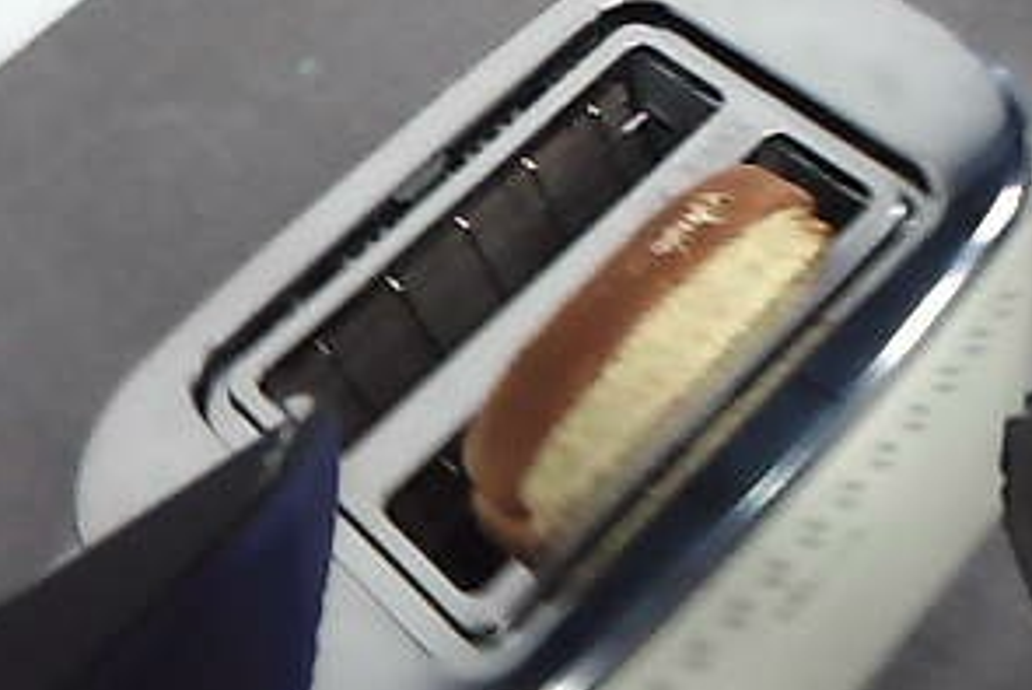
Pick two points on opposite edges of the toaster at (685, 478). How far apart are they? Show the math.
True size ≈ 21.4 cm
Edges: (377, 152), (870, 674)
Size in the image = √((870 − 377)² + (674 − 152)²) = 718 px
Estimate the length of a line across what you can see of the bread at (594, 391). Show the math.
True size ≈ 10.2 cm
Edges: (480, 520), (783, 181)
Size in the image = √((783 − 480)² + (520 − 181)²) = 455 px
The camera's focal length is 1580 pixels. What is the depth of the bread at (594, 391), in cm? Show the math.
Distance = focal length × true size / size in the image = 1580 × 10.2 / 455 = 35.4 cm
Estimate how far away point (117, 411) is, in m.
0.412
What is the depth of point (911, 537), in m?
0.453
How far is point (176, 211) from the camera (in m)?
0.686
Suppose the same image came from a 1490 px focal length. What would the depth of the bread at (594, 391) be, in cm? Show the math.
Distance = focal length × true size / size in the image = 1490 × 10.2 / 455 = 33.4 cm
